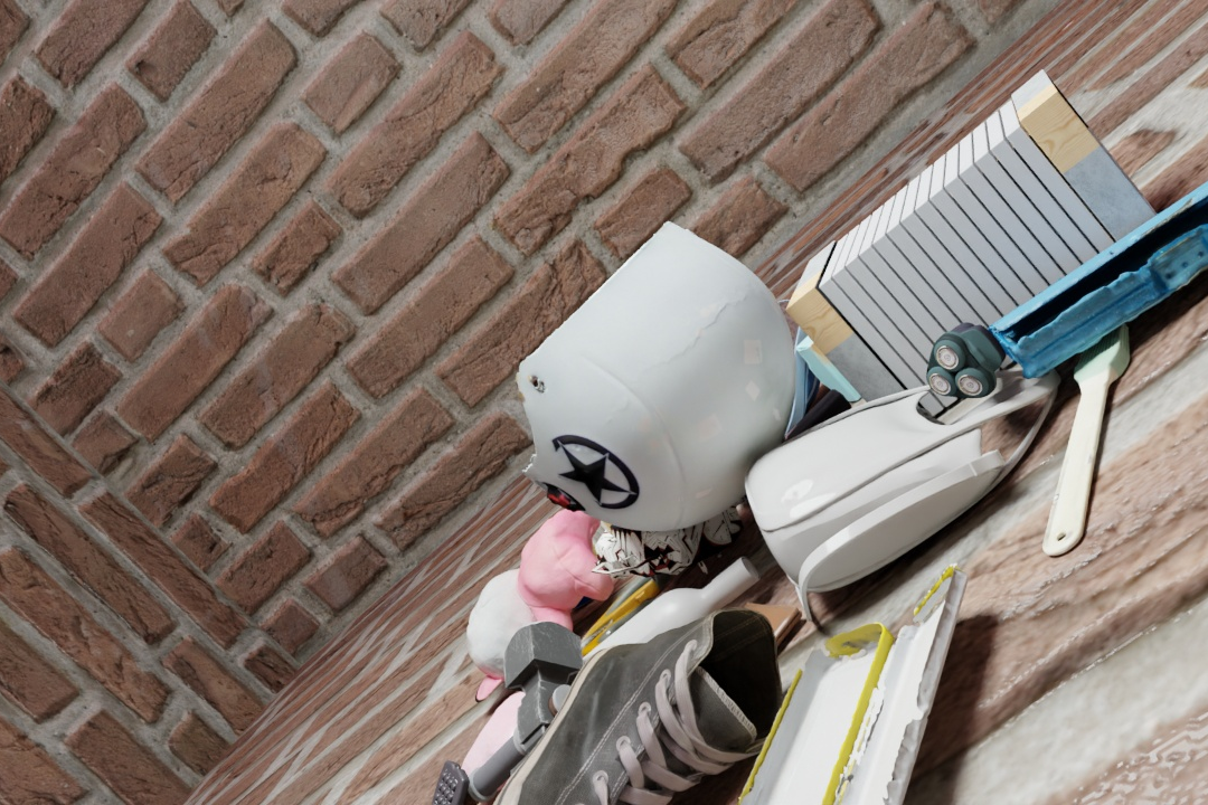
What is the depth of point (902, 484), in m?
0.634
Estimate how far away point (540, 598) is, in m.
1.049
